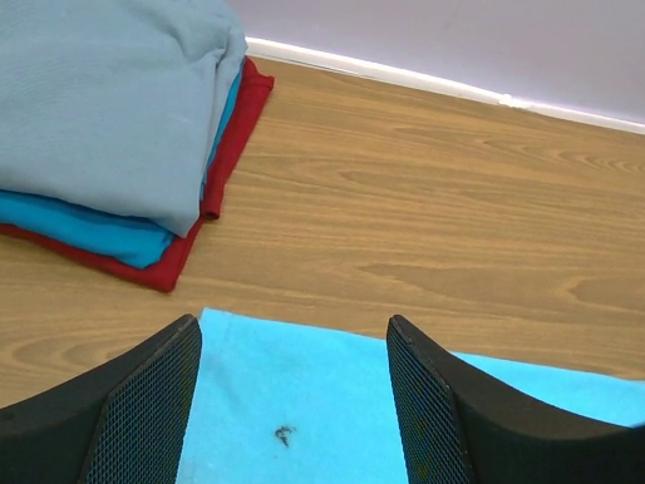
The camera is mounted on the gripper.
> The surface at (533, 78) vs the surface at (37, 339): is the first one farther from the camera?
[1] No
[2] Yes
2
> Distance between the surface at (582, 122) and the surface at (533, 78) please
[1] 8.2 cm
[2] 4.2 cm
1
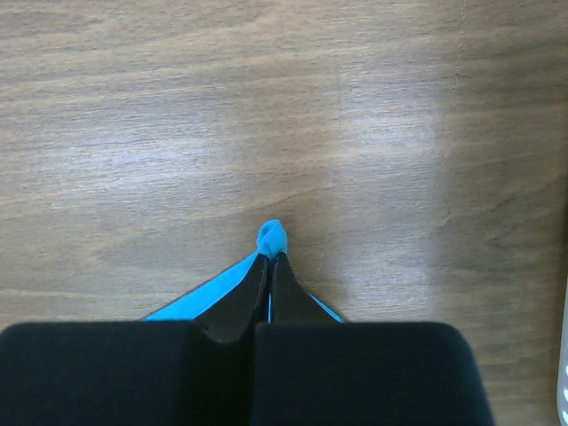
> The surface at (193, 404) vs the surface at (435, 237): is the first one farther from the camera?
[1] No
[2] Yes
1
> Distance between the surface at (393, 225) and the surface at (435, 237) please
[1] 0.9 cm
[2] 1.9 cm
2
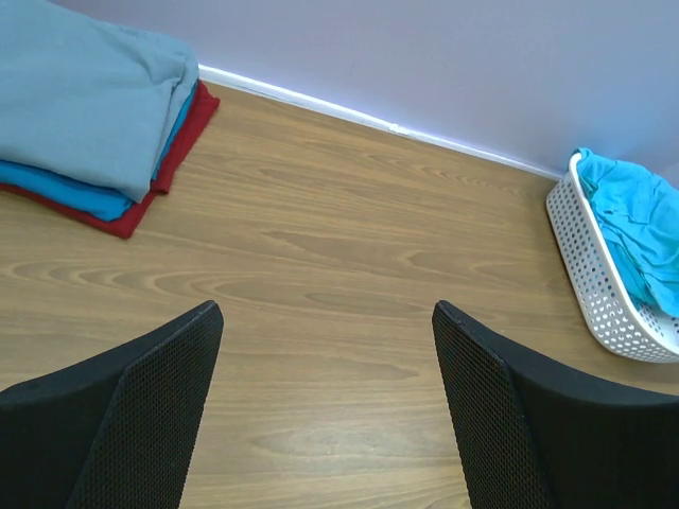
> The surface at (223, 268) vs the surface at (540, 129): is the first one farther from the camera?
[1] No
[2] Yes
1
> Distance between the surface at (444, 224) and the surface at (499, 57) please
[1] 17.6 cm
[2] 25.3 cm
2
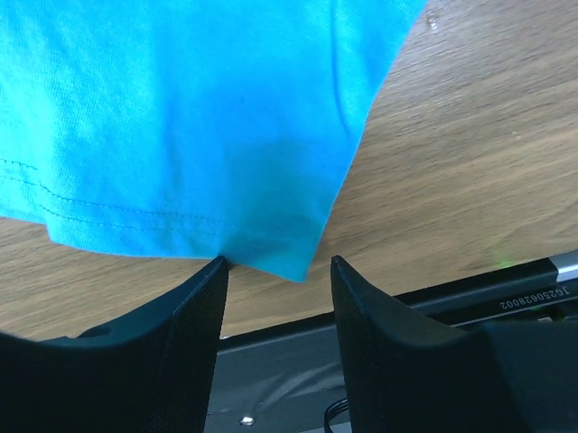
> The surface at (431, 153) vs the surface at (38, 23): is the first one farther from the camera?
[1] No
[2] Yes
2
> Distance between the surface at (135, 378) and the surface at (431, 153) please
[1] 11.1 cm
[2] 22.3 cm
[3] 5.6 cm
1
